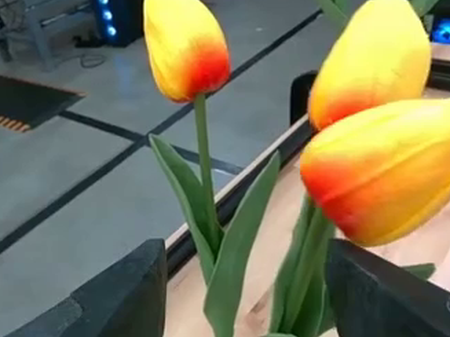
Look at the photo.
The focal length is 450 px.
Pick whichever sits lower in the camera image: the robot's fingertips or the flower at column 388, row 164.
The robot's fingertips
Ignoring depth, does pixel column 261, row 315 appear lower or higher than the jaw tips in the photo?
Lower
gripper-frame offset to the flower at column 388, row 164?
34 mm right, 24 mm up, 5 mm forward
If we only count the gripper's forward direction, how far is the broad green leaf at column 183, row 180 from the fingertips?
~78 mm
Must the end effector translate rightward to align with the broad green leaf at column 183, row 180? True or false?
False
